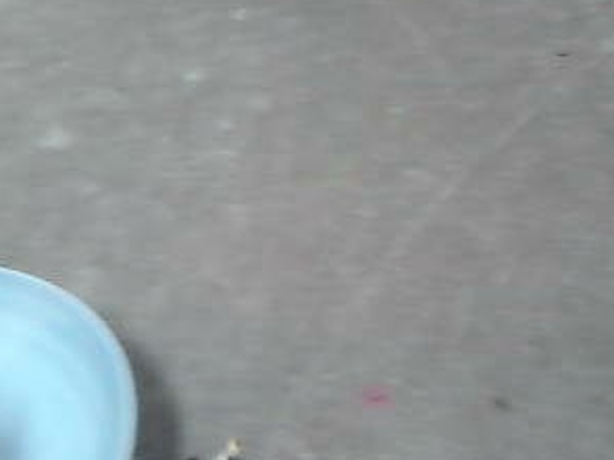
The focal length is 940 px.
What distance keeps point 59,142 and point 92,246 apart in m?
0.098

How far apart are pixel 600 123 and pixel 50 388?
260 mm

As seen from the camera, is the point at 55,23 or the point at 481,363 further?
the point at 55,23

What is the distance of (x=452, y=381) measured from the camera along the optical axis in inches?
11.74

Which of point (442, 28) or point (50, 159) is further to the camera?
point (442, 28)

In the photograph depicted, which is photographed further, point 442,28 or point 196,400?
point 442,28

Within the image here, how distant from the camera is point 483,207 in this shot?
14.84 inches

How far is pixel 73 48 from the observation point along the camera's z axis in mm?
549

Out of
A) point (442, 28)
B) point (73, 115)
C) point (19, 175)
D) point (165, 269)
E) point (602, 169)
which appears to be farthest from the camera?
point (442, 28)

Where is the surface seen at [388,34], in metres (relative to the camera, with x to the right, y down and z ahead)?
(0.043, -0.105, 0.523)

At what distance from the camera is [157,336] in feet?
1.075

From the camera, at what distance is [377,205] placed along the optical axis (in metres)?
0.385

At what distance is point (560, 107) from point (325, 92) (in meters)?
0.110

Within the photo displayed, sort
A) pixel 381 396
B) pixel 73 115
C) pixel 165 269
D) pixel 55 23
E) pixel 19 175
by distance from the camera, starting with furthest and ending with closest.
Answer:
pixel 55 23
pixel 73 115
pixel 19 175
pixel 165 269
pixel 381 396

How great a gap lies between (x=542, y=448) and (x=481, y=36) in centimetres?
28.7

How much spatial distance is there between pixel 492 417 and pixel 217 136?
0.702 feet

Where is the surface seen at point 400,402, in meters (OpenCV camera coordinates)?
(0.029, 0.054, 0.293)

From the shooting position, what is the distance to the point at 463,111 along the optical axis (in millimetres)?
444

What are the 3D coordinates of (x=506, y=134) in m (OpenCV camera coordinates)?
(0.086, -0.041, 0.422)

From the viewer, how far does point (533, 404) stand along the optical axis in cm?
28.8

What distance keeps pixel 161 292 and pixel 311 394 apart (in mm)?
81

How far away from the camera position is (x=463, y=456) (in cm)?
27.2

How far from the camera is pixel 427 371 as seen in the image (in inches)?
11.91
